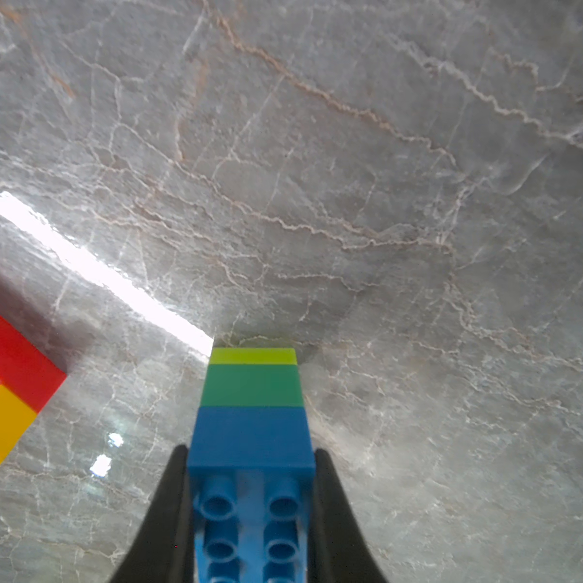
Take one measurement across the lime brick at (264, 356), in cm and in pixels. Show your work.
True size ≈ 3.1 cm
Edges: (210, 356), (296, 356)
Size in the image = 296 − 210 = 86 px
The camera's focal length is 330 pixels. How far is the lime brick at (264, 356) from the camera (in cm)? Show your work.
Depth = focal length × true size ÷ size in the image = 330 × 3.1 ÷ 86 = 11.9 cm
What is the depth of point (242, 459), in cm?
8.2
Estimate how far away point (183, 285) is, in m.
0.12
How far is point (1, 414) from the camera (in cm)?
10.4
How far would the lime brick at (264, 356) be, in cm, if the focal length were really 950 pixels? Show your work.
Depth = focal length × true size ÷ size in the image = 950 × 3.1 ÷ 86 = 34.2 cm
